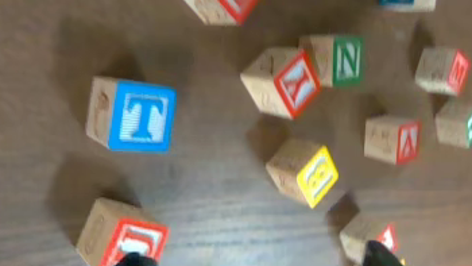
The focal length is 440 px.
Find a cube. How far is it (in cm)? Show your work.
Location: (131, 105)
Opposite edges: (89, 111), (173, 123)
Apparent span = sqrt((173 - 89)^2 + (123 - 111)^2) = 85 px
Real span: about 4.1 cm
Distance = focal length * real span / apparent span = 440 * 4.1 / 85 = 21.2 cm
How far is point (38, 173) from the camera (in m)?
0.21
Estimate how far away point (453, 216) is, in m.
0.49
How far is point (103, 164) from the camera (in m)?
0.23
